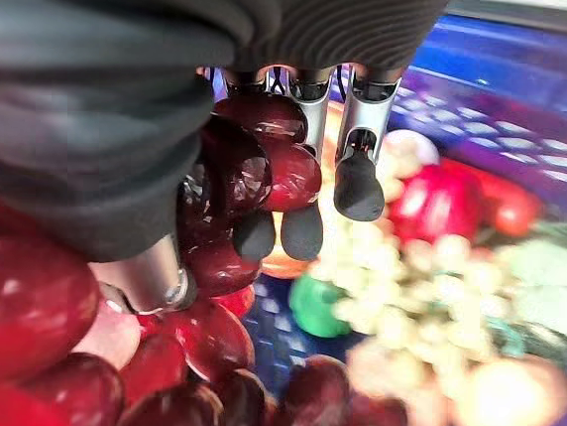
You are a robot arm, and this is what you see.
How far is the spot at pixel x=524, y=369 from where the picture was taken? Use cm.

~23.5 cm.

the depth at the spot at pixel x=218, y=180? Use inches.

~3.3 in.

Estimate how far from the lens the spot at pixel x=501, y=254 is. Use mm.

~261 mm.

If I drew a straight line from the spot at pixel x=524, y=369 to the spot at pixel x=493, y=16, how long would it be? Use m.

~0.243 m.

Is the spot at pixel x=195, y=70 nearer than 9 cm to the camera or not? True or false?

True.

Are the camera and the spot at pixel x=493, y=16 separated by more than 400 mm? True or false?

False.

